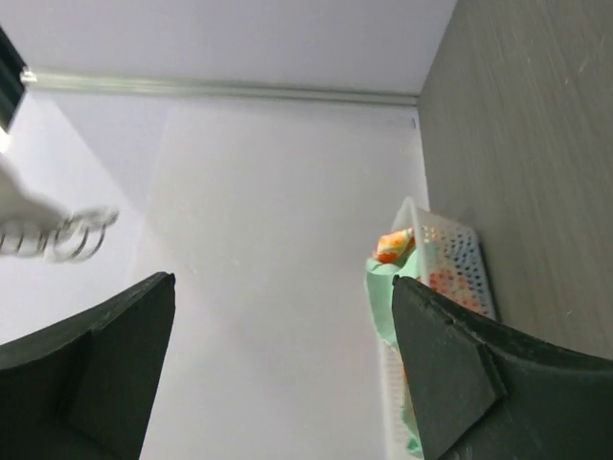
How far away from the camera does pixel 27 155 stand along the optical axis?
876 millimetres

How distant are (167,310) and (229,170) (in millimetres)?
778

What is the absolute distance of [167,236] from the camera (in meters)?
0.814

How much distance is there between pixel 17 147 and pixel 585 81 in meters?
1.024

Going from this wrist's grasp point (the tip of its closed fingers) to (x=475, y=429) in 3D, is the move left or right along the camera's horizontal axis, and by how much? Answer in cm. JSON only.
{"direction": "right", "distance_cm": 4.3}

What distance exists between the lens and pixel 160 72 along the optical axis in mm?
954

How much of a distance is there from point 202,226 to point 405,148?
476mm

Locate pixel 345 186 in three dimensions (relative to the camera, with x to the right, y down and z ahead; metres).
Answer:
(0.081, -0.092, 0.881)

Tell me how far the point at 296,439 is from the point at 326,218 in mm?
408

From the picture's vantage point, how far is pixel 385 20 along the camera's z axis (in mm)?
821

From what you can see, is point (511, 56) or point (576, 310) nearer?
point (576, 310)

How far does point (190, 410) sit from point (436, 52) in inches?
33.17

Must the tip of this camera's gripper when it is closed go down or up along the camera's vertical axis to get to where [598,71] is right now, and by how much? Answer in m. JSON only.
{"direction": "up", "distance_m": 0.157}

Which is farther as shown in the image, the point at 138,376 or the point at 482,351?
the point at 138,376

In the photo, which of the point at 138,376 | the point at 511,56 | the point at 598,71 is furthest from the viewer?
the point at 511,56

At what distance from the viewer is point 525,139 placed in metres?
0.482

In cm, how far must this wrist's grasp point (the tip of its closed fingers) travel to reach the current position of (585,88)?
38.2

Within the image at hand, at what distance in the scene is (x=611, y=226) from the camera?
346 mm

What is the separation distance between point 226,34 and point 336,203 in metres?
0.422

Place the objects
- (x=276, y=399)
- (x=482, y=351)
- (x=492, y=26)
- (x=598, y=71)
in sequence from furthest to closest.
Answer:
(x=276, y=399) > (x=492, y=26) > (x=598, y=71) > (x=482, y=351)

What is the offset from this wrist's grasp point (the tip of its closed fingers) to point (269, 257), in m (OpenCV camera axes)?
(-0.064, 0.034, 0.655)

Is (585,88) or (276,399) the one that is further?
(276,399)

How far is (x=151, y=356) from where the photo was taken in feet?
0.394

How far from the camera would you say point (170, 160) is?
0.894 metres

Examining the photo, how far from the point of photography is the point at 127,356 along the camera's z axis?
10.3cm

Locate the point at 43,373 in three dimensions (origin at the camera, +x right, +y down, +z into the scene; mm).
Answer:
(-44, 24, 67)

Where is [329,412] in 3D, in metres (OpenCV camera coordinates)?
(0.037, 0.301, 0.681)
